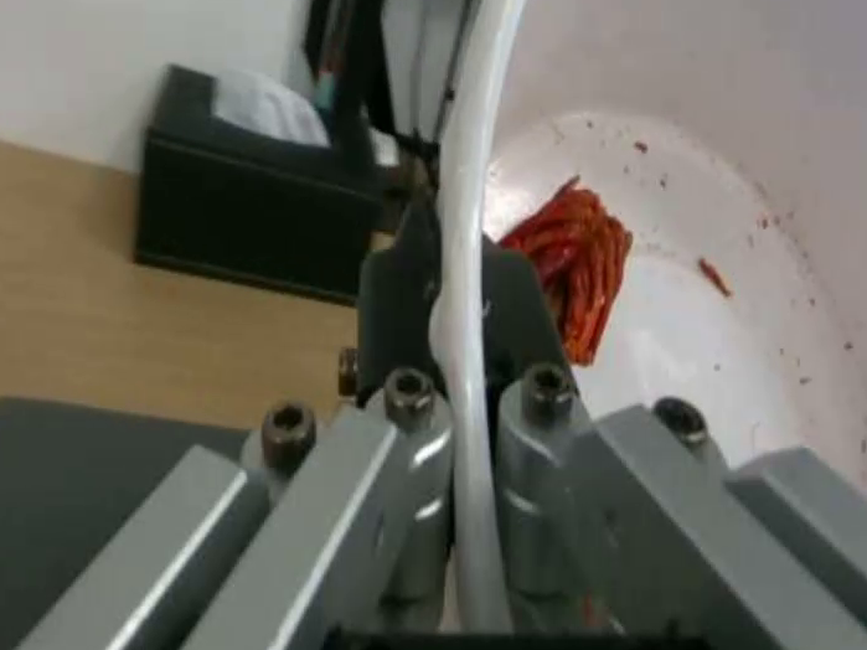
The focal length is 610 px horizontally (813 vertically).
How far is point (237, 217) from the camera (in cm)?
51.5
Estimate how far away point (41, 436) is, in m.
0.38
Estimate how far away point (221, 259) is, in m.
0.53
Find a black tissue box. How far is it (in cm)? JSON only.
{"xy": [241, 206], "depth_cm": 51.2}
